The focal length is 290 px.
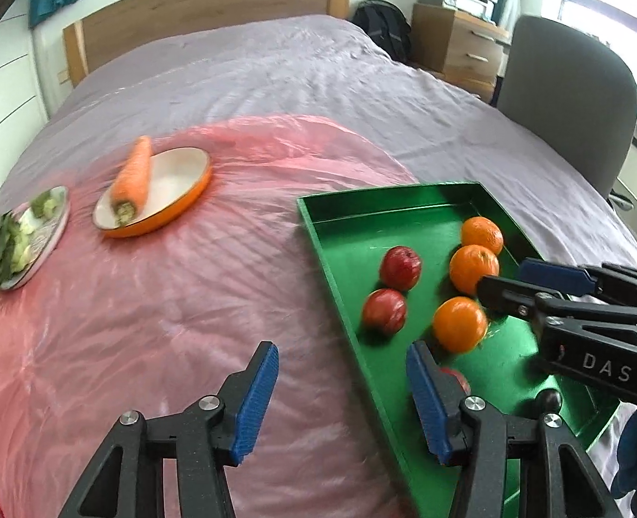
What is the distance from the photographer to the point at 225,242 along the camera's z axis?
0.254 metres

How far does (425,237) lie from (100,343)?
1.058 ft

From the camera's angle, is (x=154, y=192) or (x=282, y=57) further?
(x=282, y=57)

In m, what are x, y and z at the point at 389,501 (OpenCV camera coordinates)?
(0.042, 0.151, 0.126)

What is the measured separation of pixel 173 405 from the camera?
16.3 cm

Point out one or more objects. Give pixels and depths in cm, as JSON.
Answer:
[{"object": "pink sheet", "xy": [153, 309], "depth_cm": 20.8}]

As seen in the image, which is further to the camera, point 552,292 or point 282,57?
point 282,57

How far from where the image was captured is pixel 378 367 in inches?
7.28

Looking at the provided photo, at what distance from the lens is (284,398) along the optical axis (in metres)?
0.170

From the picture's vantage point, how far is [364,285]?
0.750ft

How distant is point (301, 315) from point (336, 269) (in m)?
0.052

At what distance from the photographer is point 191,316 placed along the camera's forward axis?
0.205 metres

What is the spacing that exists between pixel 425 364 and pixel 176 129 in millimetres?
521

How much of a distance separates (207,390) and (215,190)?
22.3cm

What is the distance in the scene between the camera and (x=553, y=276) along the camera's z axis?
0.137m

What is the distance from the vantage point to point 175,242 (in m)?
0.257

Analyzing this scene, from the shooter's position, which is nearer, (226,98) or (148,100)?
(226,98)

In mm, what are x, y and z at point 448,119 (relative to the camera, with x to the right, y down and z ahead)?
(254, -285, 478)
